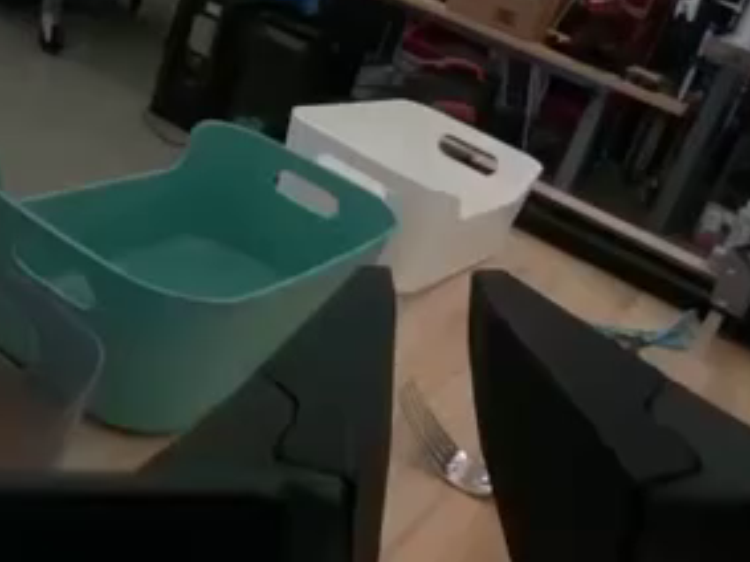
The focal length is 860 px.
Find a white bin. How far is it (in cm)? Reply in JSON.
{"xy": [441, 216], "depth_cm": 55.4}
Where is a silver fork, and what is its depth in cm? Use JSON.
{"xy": [457, 465], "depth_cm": 41.5}
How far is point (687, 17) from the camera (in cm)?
265.2
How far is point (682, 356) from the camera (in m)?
0.64
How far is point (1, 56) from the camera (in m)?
3.34
